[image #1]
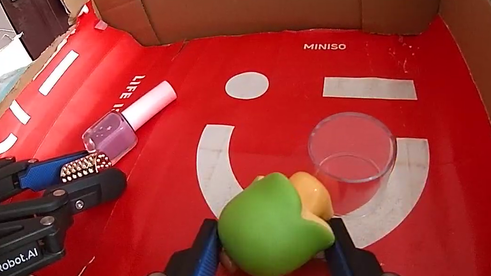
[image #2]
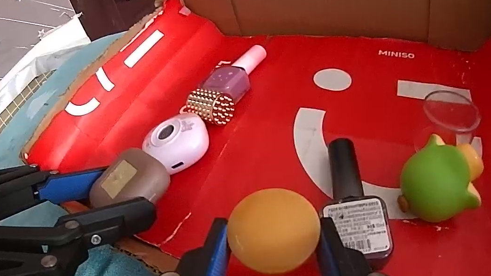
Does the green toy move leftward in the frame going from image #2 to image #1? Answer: yes
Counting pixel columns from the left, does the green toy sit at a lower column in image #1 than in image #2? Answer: yes
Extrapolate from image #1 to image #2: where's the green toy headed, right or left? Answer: right
